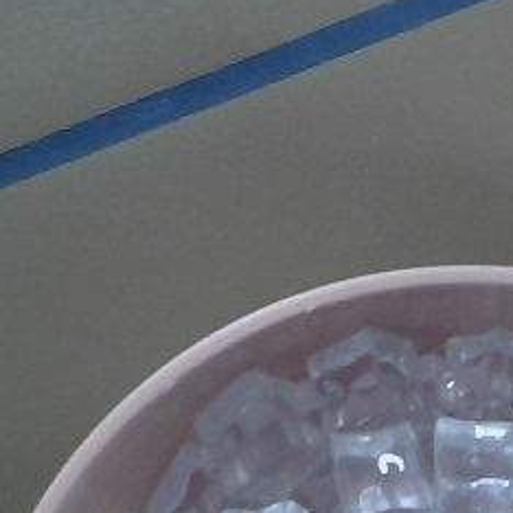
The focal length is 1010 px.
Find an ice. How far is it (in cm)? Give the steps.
Pixel: (382, 485)
Endpoints: (341, 494), (424, 475)
Apparent size = √((424 − 341)² + (494 − 475)²) = 85 px
True size ≈ 2.0 cm
Distance from the camera = focal length × true size / apparent size = 1010 × 2.0 / 85 = 23.8 cm
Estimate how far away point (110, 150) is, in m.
0.302
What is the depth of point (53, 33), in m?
0.304
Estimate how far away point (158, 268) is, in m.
0.299
